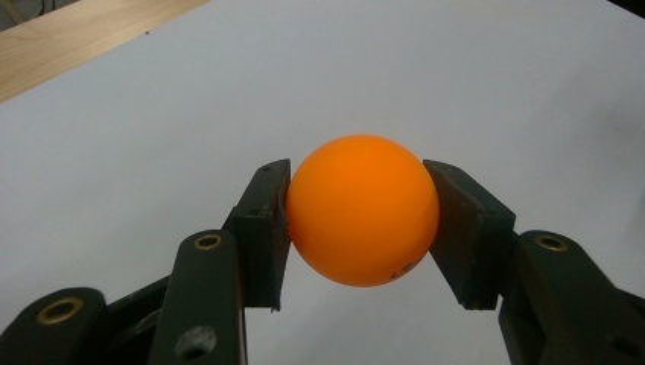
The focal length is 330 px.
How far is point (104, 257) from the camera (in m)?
0.193
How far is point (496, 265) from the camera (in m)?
0.077
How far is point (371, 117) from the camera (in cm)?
25.7
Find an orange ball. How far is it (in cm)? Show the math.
Pixel: (361, 196)
Edges: (286, 210), (438, 210)
Span in pixels = 438 - 286 = 152 px
Physical span: about 4.1 cm
Depth = focal length * physical span / span in pixels = 330 * 4.1 / 152 = 8.9 cm
